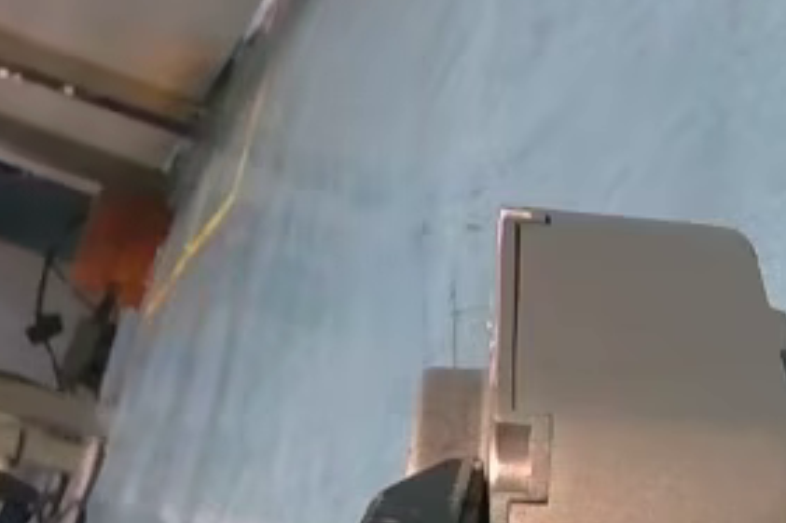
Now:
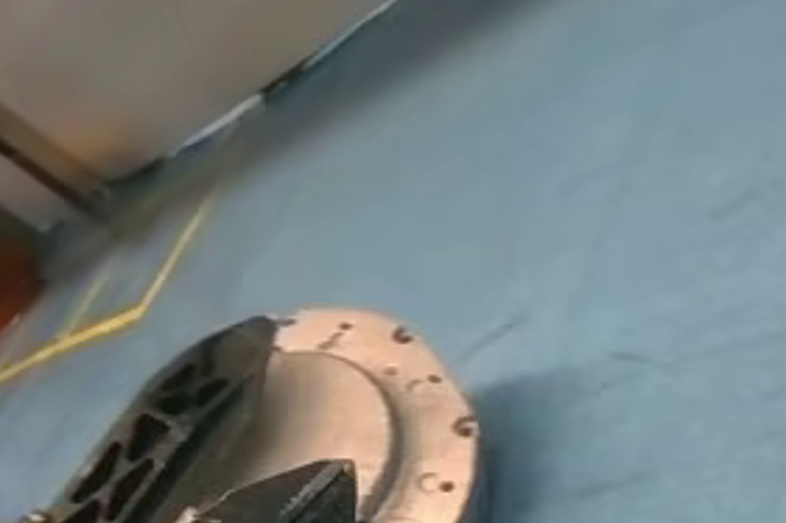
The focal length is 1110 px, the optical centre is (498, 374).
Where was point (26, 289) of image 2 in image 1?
[161, 222]
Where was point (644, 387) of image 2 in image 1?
[551, 47]
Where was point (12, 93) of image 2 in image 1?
[88, 46]
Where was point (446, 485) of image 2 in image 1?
moved
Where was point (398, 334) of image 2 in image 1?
moved
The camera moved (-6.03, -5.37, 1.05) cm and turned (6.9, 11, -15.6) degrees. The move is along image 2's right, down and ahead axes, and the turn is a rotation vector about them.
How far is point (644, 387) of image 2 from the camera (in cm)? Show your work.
Match in image 1: (551, 47)
Lens distortion: small
Without the rotation = (551, 47) rotated by (-6.9, -11, 15.6) degrees = (407, 183)
Shift in x = 407 − 644 = -237 px
Pixels from centre = 407 − 498 = -91 px
Depth = (focal length × move right − pixels from centre × move ahead) / shift = (1110 × (-6.03) − (-91) × 1.05) / (-237) = (-6693.3 − (-95.55)) / (-237) = -6597.75 / (-237) = 27.8 cm
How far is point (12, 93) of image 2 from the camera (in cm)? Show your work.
Match in image 1: (88, 46)
Lens distortion: small
Without the rotation = (88, 46) rotated by (-6.9, -11, 15.6) degrees = (-58, 33)
Shift in x = -58 − 12 = -70 px
Pixels from centre = -58 − 498 = -556 px
Depth = (focal length × move right − pixels from centre × move ahead) / shift = (1110 × (-6.03) − (-556) × 1.05) / (-70) = (-6693.3 − (-583.8)) / (-70) = -6109.5 / (-70) = 87.3 cm
